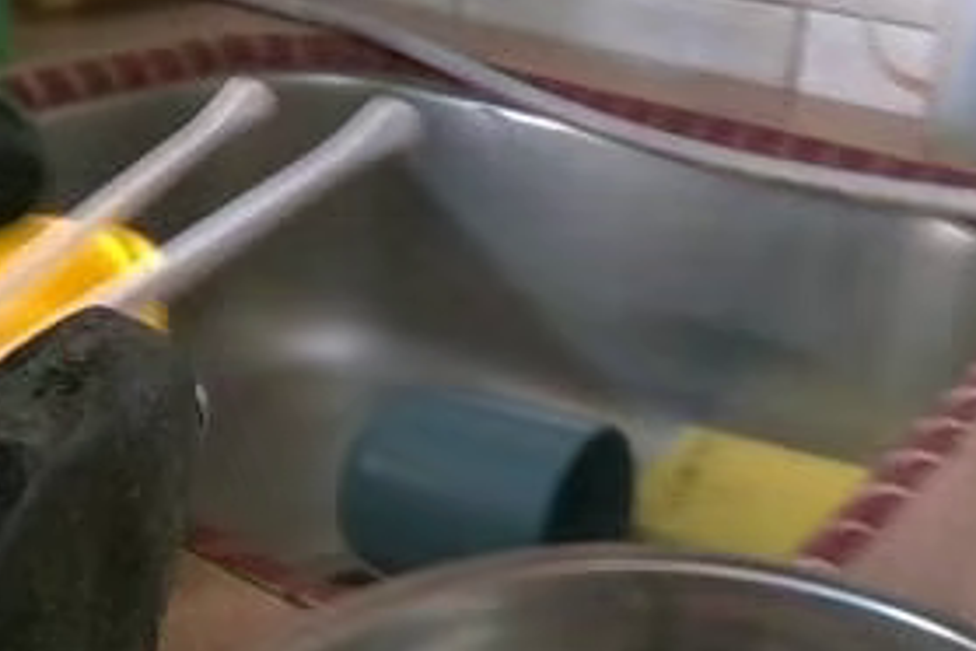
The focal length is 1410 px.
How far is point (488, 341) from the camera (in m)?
0.641
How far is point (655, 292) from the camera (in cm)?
58.5
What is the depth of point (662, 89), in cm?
60.7
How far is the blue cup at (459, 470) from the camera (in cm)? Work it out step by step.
Physical size ≈ 10.5 cm
Endpoints: (342, 489), (629, 445)
Size in the image = √((629 - 342)² + (489 - 445)²) = 290 px
Depth = focal length × physical size / size in the image = 1410 × 10.5 / 290 = 51.1 cm
